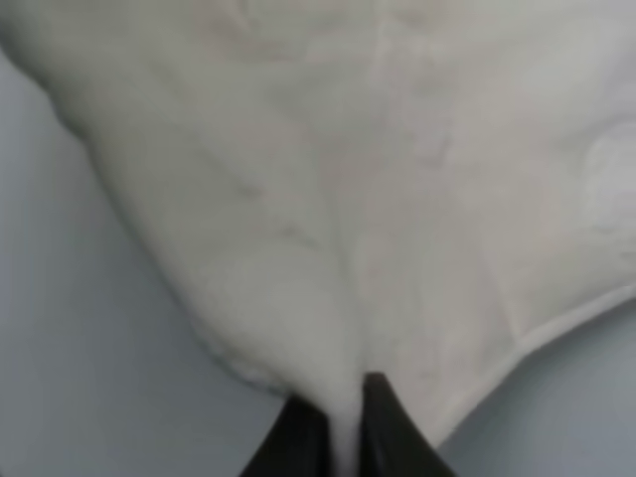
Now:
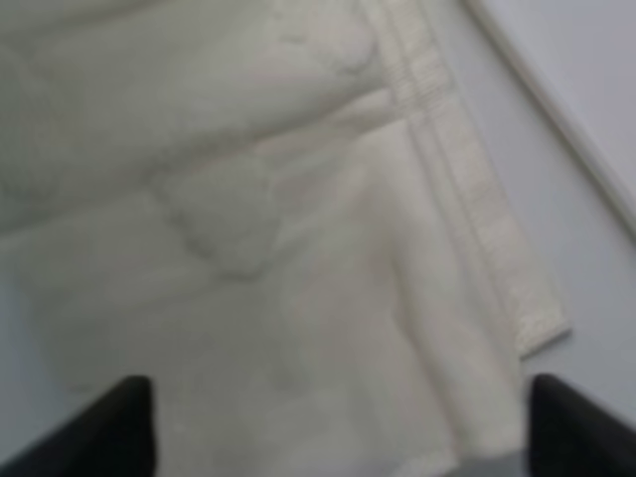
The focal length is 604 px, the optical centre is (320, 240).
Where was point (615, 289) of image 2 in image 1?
out of view
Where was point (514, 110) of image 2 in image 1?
out of view
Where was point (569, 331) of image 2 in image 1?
out of view
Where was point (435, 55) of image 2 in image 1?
out of view
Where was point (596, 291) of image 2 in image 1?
out of view
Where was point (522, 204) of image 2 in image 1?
out of view
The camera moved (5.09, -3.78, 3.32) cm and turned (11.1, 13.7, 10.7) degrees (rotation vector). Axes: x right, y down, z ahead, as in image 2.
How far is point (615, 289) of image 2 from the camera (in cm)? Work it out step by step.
Same point in image 1: out of view, so can't triangulate
Depth ≈ 19.8 cm
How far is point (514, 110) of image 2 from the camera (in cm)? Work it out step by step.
Same point in image 1: out of view, so can't triangulate
Depth ≈ 19.4 cm
